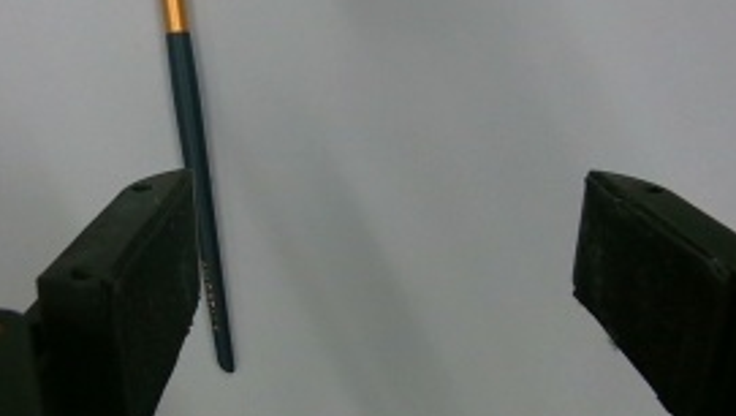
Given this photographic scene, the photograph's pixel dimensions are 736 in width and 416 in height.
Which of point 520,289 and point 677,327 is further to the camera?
point 520,289

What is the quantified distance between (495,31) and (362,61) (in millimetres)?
48

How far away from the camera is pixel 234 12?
0.599 ft

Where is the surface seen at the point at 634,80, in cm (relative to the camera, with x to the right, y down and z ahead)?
(9.6, -4.6, 21.5)

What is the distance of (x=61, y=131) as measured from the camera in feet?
0.576

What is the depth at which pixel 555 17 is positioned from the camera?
206 millimetres

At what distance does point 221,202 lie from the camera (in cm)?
18.9

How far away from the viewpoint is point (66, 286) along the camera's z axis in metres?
0.064

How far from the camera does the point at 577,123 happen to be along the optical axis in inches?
8.37

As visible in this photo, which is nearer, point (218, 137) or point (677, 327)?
point (677, 327)

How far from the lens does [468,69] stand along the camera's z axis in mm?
201

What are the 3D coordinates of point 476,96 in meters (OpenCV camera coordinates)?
(0.037, -0.039, 0.203)

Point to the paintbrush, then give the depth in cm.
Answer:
(194, 137), 17.8 cm

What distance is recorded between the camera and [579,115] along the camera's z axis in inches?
8.36

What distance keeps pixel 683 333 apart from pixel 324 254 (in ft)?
0.430

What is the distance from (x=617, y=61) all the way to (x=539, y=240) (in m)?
0.070

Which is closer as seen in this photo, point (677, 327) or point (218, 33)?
point (677, 327)

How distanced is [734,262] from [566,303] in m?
0.151
